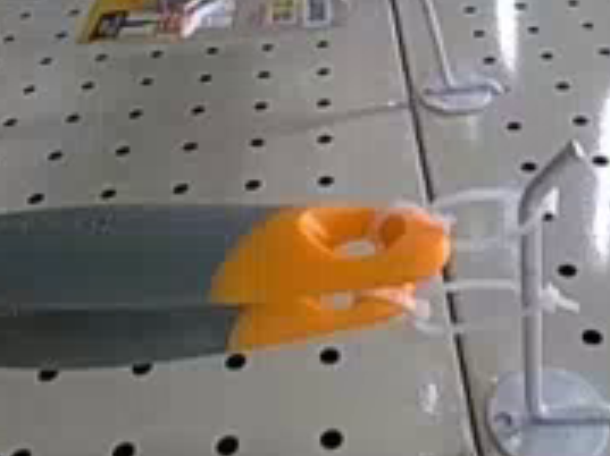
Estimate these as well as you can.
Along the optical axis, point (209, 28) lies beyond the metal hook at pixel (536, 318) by 7.3 centimetres.
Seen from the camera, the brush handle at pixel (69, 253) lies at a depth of 14.1 centimetres.
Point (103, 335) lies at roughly 16.5 centimetres from the camera.
